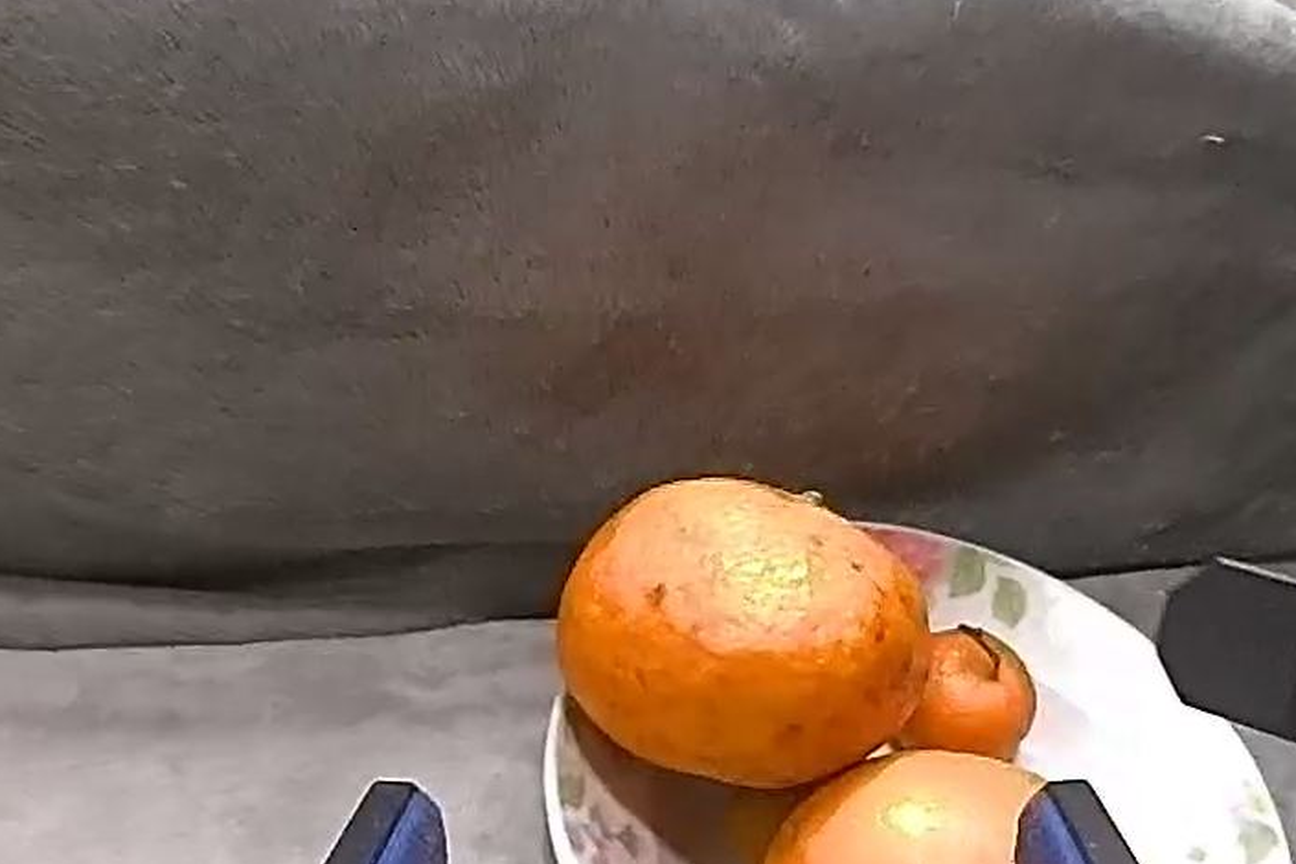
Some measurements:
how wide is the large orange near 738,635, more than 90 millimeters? nope
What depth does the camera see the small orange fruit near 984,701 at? 267 millimeters
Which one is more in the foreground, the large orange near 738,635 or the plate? the large orange
